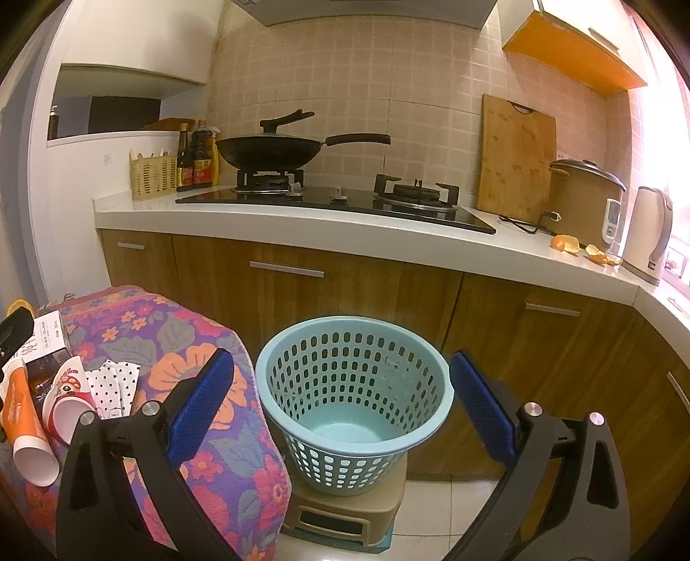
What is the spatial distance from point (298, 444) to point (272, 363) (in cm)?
12.2

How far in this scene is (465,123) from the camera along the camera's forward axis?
751 millimetres

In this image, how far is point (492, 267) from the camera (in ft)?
1.198

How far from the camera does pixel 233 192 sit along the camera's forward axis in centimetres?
66.5

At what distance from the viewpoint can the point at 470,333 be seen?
17.20 inches

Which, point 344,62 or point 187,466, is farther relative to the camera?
point 344,62

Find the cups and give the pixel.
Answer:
(65, 401)

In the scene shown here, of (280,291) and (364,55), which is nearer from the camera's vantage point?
(280,291)

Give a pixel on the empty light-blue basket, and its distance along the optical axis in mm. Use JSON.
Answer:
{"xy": [354, 401], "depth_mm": 510}

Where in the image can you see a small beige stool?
(345,514)

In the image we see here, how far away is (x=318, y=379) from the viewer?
1.556 feet

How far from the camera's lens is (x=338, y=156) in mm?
904

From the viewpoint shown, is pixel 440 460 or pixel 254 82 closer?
pixel 440 460

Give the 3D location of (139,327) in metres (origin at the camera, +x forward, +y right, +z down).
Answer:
(0.272, -0.271, 0.062)

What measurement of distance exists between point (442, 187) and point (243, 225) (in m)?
0.504

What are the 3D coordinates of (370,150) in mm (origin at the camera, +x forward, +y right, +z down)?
(873, 98, -467)

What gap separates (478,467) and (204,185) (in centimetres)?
139.6

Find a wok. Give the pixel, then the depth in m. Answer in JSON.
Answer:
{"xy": [268, 151], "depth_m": 0.592}

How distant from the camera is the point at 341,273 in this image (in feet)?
1.463

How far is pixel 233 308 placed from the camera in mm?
535

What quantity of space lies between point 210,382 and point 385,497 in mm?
470
